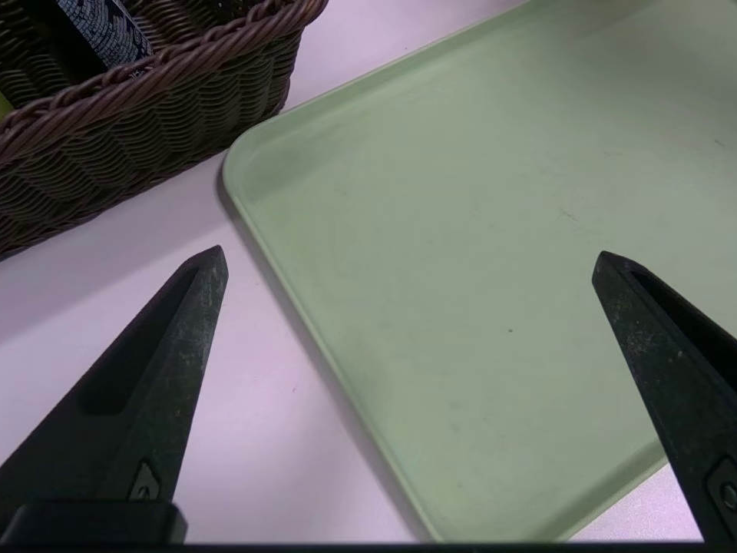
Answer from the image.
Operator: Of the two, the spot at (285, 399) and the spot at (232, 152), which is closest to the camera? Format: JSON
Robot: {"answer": "spot at (285, 399)"}
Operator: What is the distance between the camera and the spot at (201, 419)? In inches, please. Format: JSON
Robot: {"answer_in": 10}
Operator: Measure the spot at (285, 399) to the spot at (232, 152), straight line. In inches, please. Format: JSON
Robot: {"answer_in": 6}
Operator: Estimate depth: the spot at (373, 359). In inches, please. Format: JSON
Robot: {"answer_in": 10}
